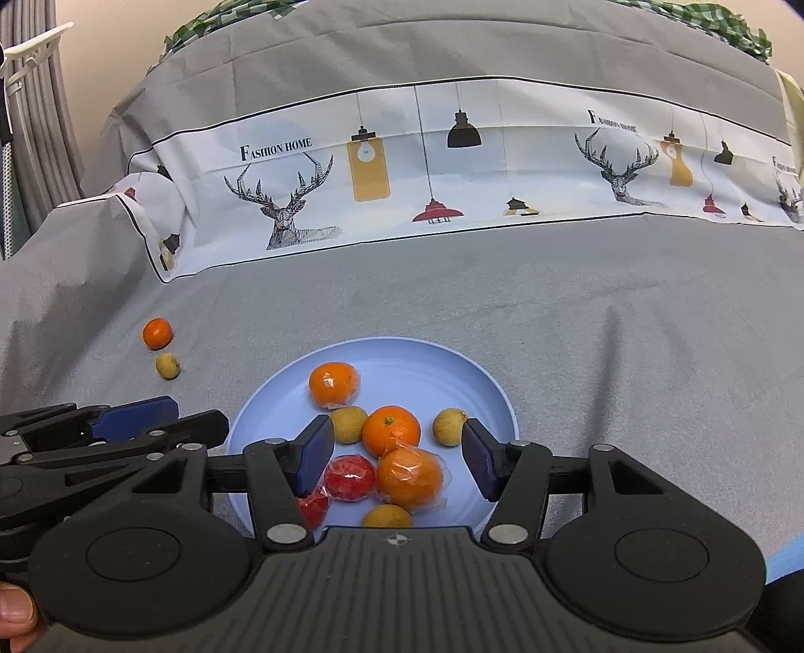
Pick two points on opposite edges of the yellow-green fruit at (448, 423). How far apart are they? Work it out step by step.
Physical size ≈ 2.5 cm
Opposite edges: (443, 444), (453, 408)
Apparent size = √((453 - 443)² + (444 - 408)²) = 37 px
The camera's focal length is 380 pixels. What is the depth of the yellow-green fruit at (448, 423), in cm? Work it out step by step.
Depth = focal length · physical size / apparent size = 380 · 2.5 / 37 = 25.7 cm
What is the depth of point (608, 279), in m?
0.40
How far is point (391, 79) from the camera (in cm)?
52.3
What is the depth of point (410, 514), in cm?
20.3
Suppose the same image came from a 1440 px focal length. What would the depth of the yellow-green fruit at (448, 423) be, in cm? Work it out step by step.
Depth = focal length · physical size / apparent size = 1440 · 2.5 / 37 = 97.3 cm
